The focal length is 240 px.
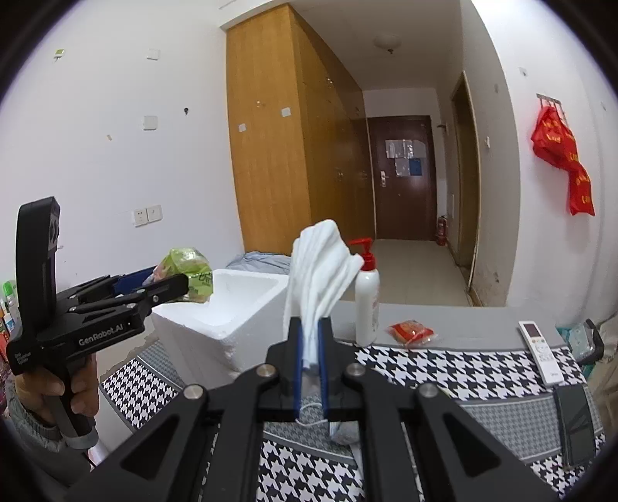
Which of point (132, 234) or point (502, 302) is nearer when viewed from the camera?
point (132, 234)

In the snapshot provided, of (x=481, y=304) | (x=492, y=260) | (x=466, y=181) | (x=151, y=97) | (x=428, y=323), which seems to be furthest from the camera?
(x=466, y=181)

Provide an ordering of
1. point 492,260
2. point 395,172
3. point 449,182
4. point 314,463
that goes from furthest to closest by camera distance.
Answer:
1. point 395,172
2. point 449,182
3. point 492,260
4. point 314,463

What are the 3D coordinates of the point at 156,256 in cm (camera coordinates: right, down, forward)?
(-83.5, -3.4, 110.3)

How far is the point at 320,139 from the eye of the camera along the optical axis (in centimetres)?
158.2

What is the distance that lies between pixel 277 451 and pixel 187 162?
1482mm

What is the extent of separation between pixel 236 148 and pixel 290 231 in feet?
2.445

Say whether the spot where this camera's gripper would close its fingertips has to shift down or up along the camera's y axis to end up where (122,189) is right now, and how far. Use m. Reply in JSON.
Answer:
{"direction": "up", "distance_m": 0.399}

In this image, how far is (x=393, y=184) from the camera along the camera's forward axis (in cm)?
347.8

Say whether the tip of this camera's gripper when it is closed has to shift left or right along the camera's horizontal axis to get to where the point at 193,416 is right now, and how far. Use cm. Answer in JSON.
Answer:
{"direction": "left", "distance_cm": 3.5}

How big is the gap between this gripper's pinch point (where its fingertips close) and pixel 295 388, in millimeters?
57

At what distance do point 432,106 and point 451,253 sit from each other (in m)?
2.323

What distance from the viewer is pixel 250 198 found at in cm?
162.9

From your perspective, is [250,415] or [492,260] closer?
[250,415]

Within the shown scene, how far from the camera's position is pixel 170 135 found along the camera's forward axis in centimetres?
106.3

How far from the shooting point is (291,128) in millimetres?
1322

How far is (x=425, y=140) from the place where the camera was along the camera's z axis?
300.1cm

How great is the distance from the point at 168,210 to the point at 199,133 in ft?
1.857

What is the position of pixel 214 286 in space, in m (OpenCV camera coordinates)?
(-0.173, 0.043, 0.410)

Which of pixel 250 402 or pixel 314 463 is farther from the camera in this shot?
pixel 314 463

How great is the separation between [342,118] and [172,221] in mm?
1900

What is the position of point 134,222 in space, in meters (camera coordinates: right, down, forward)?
(-0.894, -0.208, 0.955)

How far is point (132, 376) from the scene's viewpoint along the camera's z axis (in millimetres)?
349

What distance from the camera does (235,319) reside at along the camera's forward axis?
26.0cm

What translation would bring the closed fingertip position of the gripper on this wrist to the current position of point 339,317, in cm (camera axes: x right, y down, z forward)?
(6.8, 8.9, 39.9)

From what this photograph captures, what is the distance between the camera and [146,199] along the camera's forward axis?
1.005m

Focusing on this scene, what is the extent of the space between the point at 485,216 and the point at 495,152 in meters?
0.542
